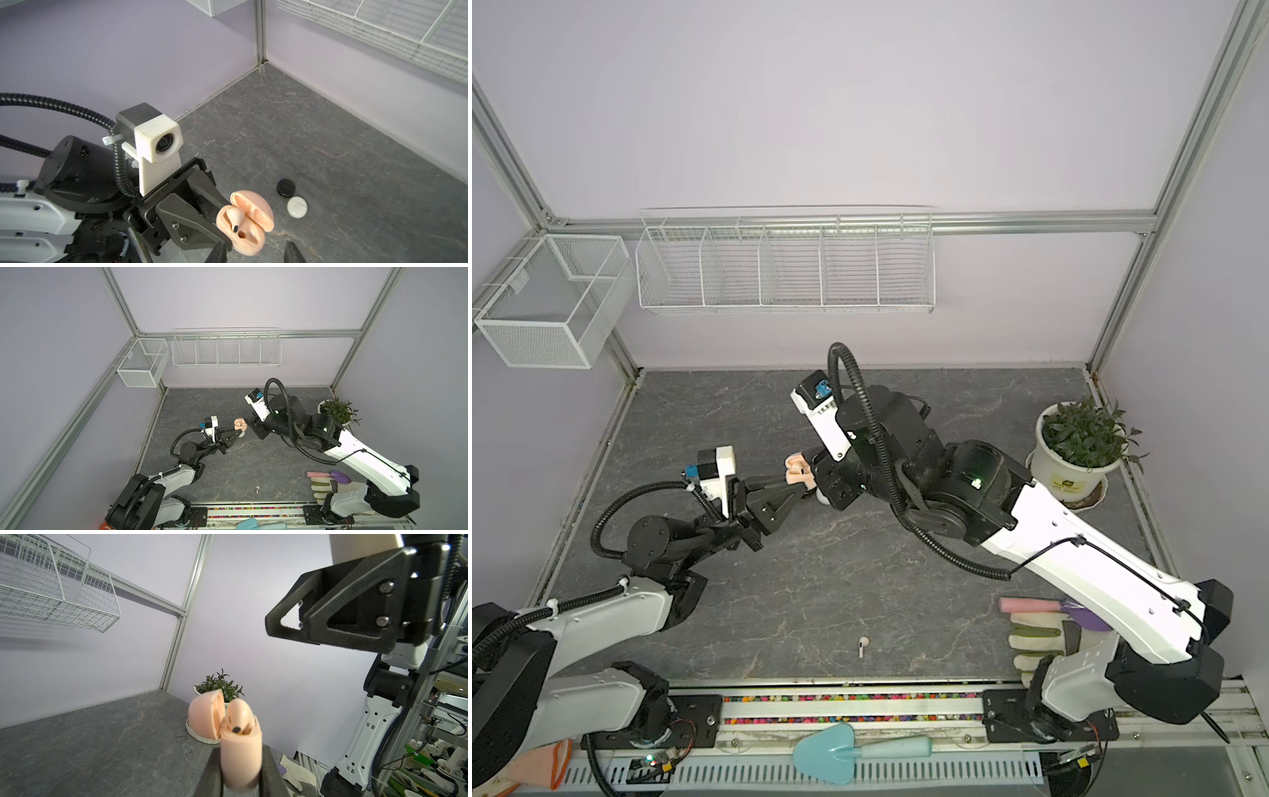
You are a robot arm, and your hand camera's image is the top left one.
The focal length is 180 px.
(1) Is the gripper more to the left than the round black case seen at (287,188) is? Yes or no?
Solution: yes
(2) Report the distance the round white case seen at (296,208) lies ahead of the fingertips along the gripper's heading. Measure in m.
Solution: I'd say 0.271 meters.
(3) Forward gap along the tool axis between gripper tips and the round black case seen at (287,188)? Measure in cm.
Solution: Around 31.5 centimeters forward.
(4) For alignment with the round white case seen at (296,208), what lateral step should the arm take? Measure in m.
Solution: Roughly 0.110 meters to the right.
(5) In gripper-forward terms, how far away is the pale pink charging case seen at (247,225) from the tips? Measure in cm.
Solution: The pale pink charging case seen at (247,225) is 5.3 centimeters ahead.
